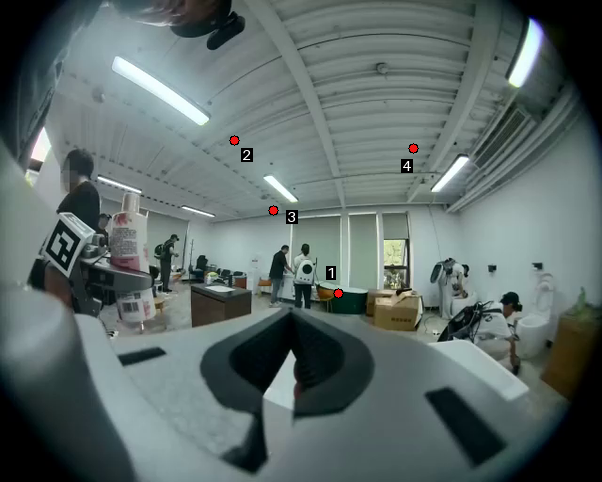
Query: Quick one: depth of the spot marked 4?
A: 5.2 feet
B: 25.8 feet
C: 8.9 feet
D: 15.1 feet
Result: A
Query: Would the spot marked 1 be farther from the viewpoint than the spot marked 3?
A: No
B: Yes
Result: A
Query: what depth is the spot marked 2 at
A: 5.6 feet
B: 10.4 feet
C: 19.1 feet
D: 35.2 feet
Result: A
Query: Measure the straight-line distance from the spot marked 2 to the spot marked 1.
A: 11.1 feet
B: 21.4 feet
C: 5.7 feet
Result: A
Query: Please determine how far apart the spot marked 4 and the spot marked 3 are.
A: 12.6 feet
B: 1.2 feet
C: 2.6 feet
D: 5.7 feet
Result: A
